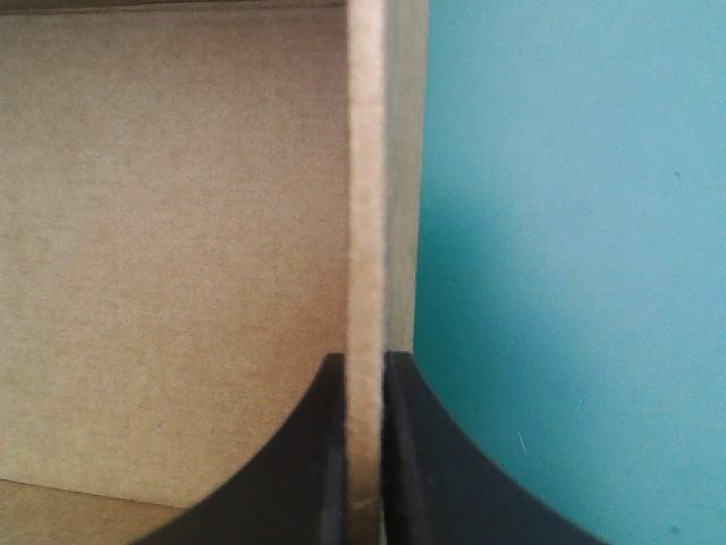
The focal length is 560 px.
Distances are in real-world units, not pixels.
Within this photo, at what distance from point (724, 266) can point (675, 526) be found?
4.83 inches

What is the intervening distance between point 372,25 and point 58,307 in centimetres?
15.7

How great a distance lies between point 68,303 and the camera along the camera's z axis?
0.187 metres

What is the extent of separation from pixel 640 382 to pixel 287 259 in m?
0.193

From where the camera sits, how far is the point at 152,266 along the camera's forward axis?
0.183 m

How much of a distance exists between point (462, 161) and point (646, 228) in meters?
0.100

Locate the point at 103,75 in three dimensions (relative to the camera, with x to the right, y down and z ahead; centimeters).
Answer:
(-8.2, -5.4, 18.0)

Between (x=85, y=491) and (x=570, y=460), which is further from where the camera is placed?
(x=570, y=460)

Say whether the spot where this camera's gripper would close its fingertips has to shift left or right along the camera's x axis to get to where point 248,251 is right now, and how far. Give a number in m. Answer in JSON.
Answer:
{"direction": "left", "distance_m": 0.038}

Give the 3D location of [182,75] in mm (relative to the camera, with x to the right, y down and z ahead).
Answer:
(-56, -53, 176)

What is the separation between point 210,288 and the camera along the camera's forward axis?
0.182 m

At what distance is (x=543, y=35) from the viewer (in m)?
0.316

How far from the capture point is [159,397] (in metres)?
0.185

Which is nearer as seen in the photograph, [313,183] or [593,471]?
[313,183]

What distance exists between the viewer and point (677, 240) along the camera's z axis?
278mm

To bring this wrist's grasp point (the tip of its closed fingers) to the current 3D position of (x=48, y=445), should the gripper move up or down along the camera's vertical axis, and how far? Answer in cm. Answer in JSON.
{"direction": "down", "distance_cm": 3.5}

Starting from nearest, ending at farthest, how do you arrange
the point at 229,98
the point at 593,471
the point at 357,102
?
the point at 357,102 → the point at 229,98 → the point at 593,471

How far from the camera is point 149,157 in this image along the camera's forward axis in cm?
18.0

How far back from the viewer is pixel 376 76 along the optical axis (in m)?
0.081

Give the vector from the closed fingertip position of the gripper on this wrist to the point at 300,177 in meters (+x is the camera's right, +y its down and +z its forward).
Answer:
(-0.021, -0.054, 0.053)

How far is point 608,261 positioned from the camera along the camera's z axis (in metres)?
0.285

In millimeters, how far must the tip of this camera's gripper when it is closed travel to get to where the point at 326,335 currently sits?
59

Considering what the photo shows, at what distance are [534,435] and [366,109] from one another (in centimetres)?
24.5

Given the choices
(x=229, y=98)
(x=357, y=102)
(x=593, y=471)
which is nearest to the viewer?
(x=357, y=102)

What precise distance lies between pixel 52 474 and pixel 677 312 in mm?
273

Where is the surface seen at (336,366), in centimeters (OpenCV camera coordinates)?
(-0.5, 2.4, 11.0)

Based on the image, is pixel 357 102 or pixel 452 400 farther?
pixel 452 400
